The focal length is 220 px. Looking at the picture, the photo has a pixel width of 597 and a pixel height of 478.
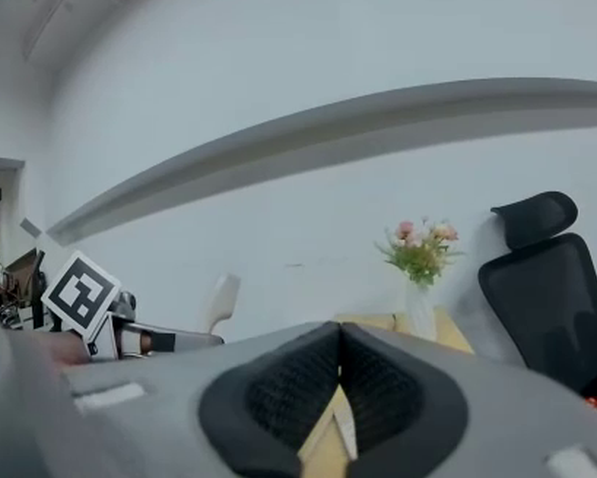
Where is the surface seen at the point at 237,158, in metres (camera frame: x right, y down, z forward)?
(-0.271, -0.338, 0.908)

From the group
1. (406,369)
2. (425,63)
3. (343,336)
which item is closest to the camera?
(406,369)

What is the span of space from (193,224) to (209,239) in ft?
0.379

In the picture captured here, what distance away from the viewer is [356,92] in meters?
0.583

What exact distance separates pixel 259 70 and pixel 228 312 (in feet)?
2.662

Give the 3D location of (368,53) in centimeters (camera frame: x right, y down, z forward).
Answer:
(21.1, -61.6, 55.3)

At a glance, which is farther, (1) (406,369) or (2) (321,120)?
(2) (321,120)

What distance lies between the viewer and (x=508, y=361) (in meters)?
0.666

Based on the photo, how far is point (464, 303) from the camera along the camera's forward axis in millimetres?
702

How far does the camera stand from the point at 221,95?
74.1 cm

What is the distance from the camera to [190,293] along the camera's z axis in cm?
109.2

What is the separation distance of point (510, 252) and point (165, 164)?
1.467m

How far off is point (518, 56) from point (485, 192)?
543 mm

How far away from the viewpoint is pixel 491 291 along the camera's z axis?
0.522m

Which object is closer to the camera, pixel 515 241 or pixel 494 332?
pixel 515 241

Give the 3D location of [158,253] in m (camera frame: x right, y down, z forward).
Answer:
(-0.760, 0.091, 1.139)

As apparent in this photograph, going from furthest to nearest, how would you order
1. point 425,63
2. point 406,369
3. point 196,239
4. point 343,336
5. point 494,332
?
point 196,239 → point 494,332 → point 425,63 → point 343,336 → point 406,369

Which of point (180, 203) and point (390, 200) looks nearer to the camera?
point (390, 200)

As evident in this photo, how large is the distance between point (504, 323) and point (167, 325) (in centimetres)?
156.7

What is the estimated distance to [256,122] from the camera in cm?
70.3

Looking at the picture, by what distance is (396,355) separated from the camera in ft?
0.242

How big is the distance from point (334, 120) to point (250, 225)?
1.773 feet

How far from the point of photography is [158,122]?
2.834 feet
